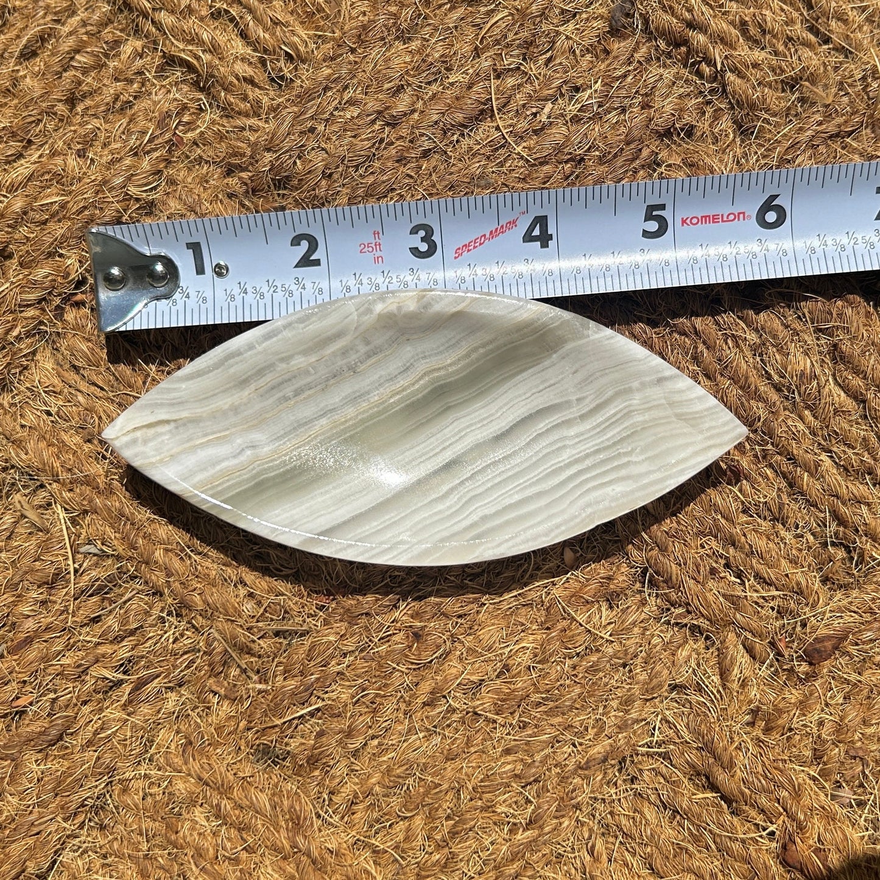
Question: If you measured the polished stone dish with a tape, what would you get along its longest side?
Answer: 137 mm.

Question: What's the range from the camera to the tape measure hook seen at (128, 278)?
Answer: 167 mm.

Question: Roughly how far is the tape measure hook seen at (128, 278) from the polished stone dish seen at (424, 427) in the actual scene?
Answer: 72 mm.

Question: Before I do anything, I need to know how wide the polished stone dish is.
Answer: 59 mm.

